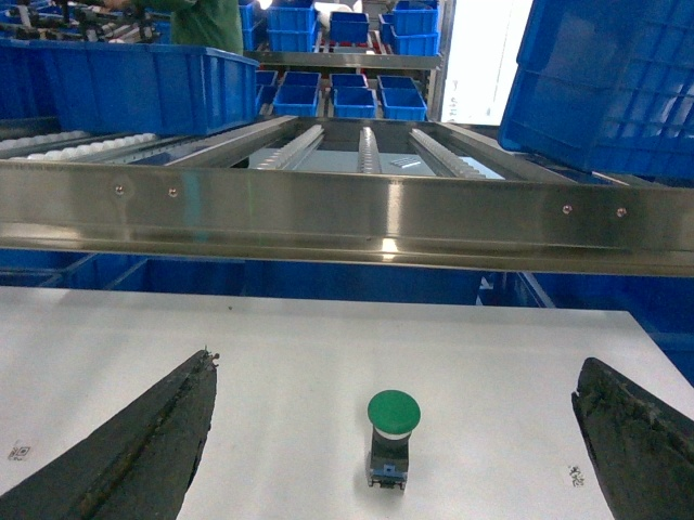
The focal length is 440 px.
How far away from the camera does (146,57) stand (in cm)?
84.3

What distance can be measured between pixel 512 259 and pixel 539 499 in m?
0.231

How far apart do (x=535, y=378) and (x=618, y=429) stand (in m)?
0.399

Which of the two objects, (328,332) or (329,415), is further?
(328,332)

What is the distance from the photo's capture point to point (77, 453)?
0.222 ft

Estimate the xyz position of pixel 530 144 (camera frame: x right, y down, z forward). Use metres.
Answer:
(0.241, -0.171, 0.593)

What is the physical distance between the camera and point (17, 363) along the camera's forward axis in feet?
1.436

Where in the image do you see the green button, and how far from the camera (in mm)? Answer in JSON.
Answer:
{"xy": [390, 437], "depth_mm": 302}

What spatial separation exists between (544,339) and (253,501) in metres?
0.362

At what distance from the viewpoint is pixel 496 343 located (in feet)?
1.629

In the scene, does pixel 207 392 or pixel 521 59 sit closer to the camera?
pixel 207 392

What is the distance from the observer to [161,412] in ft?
0.255

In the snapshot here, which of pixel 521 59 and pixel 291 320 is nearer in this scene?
pixel 291 320

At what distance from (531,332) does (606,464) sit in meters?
0.460

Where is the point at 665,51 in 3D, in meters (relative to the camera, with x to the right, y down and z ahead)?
(0.306, -0.215, 0.425)

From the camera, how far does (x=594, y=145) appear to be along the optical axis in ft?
1.572

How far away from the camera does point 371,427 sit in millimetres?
389

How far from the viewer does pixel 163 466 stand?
0.079m
